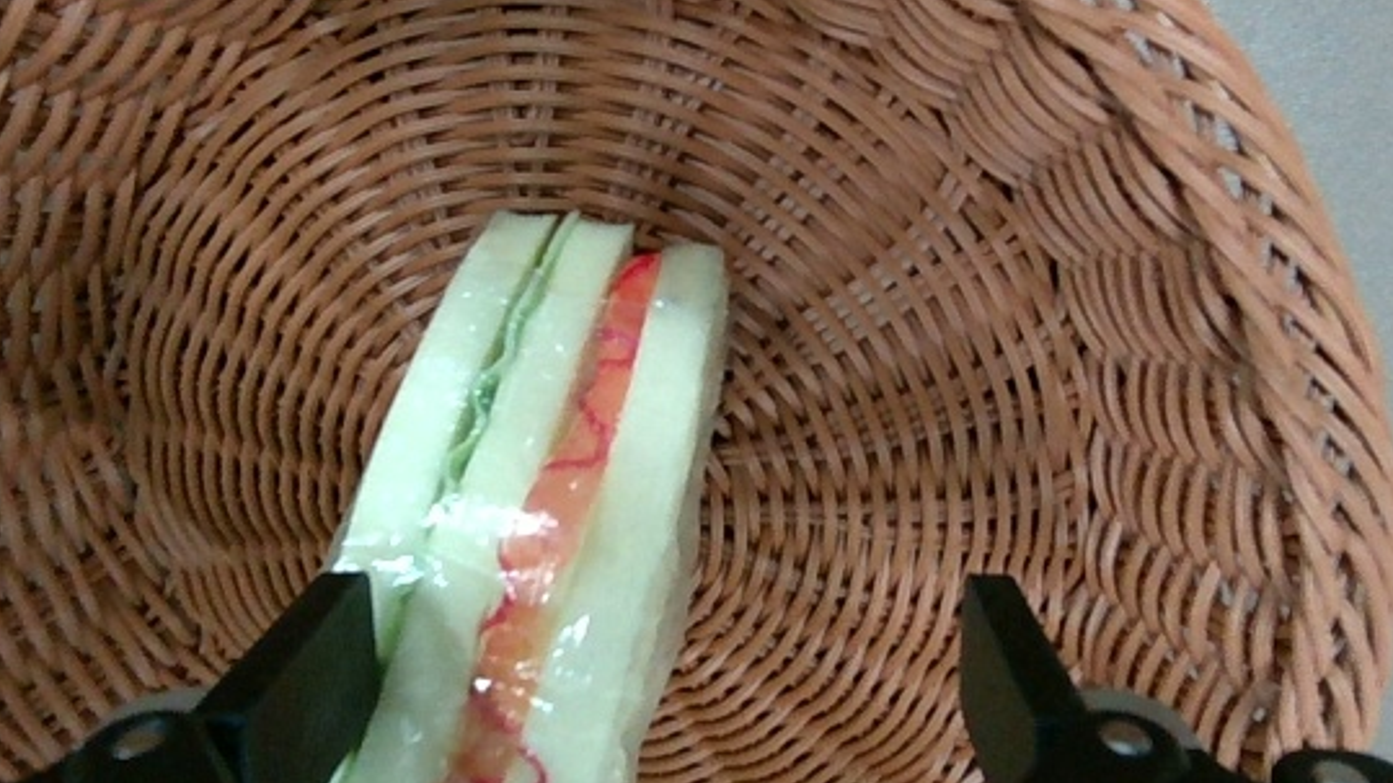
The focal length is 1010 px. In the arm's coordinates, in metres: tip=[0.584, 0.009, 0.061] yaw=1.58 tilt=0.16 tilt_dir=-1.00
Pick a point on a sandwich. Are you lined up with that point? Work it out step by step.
Sandwich: pixel (551, 518)
Spot straight below the gripper: (677, 590)
Offset right in the picture: about -0.017 m
Offset up in the picture: about 0.017 m
Picture right, in the arm's axes = (cos(yaw), sin(yaw)) = (cos(1.58), sin(1.58)) = (-0.009, 1.000)
Picture up, in the arm's axes = (-sin(yaw), cos(yaw)) = (-1.000, -0.009)
Move = offset right * picture right + offset up * picture up = -0.017 * (-0.009, 1.000) + 0.017 * (-1.000, -0.009) = (-0.017, -0.017) m
Target = tip + move = (0.584, 0.009) + (-0.017, -0.017) = (0.567, -0.008) m
Distance to move = sqrt((-0.017)^2 + (-0.017)^2) = 0.024 m
Lined up (within 0.02 m)? 0.024 >= 0.02, so no
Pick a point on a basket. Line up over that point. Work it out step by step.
Basket: pixel (1004, 153)
Spot straight below the gripper: (677, 590)
Offset right in the picture: about 0.054 m
Offset up in the picture: about 0.067 m
Picture right, in the arm's axes = (cos(yaw), sin(yaw)) = (cos(1.58), sin(1.58)) = (-0.009, 1.000)
Picture up, in the arm's axes = (-sin(yaw), cos(yaw)) = (-1.000, -0.009)
Move = offset right * picture right + offset up * picture up = 0.054 * (-0.009, 1.000) + 0.067 * (-1.000, -0.009) = (-0.067, 0.053) m
Target = tip + move = (0.584, 0.009) + (-0.067, 0.053) = (0.517, 0.062) m
Distance to move = sqrt((-0.067)^2 + 0.053^2) = 0.085 m
Already lined up (within 0.02 m)? 0.085 >= 0.02, so no
